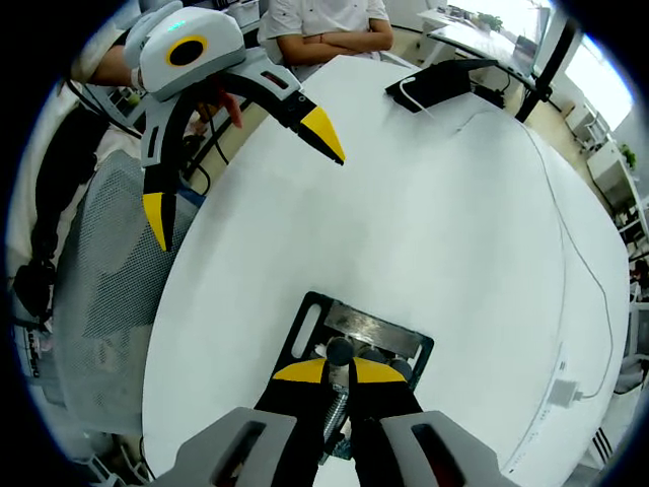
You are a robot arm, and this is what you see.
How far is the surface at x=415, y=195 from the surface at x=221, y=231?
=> Approximately 9.2 inches
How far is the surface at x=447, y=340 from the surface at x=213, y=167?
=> Approximately 57.0 inches
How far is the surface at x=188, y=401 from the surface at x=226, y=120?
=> Approximately 63.6 inches
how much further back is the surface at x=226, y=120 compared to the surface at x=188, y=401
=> Approximately 38.4 inches
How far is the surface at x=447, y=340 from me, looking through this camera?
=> Approximately 7.5 inches
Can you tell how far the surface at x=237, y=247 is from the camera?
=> Approximately 8.9 inches
